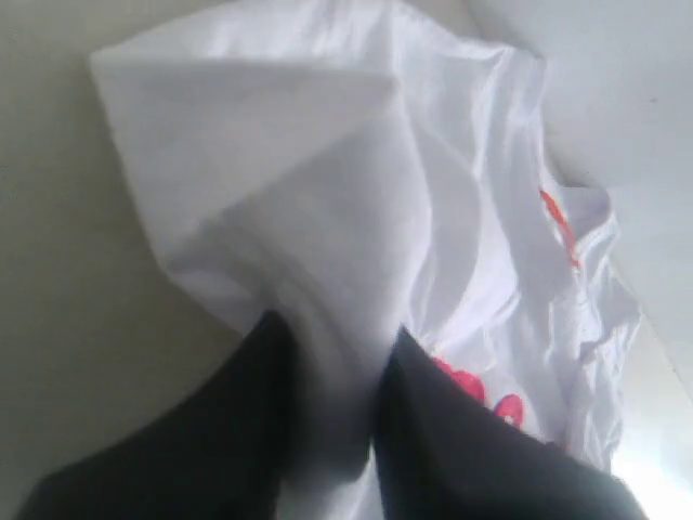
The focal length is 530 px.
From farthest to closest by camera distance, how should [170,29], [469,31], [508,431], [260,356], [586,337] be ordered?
[586,337]
[469,31]
[170,29]
[260,356]
[508,431]

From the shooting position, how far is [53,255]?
10.6 cm

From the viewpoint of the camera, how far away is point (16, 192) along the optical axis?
0.333ft

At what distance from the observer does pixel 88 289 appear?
0.111 meters

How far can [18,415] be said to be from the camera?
100 millimetres

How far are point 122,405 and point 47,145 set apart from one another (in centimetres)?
5.6

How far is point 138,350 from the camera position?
119mm

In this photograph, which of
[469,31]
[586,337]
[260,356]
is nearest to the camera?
[260,356]

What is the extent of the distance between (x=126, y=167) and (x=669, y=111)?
12.12 inches

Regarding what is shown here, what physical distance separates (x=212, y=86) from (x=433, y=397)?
90 mm

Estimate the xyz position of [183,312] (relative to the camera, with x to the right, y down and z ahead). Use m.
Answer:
(-0.039, 0.018, 0.129)

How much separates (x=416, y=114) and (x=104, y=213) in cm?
12.6

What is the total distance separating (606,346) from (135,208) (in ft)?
1.267

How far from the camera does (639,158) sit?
353 mm

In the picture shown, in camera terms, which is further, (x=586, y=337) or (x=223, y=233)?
(x=586, y=337)

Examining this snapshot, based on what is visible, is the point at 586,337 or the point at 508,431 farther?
the point at 586,337

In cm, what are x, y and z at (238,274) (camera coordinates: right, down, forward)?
(-2.6, 0.9, 12.9)

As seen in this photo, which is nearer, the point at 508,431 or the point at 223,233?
the point at 508,431

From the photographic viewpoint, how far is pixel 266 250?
12.8 cm

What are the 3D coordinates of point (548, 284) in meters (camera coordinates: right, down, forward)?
(0.112, 0.026, 0.294)

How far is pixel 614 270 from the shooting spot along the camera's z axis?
0.520 meters

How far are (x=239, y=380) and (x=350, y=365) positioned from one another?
0.102ft

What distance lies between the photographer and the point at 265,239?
0.128 meters
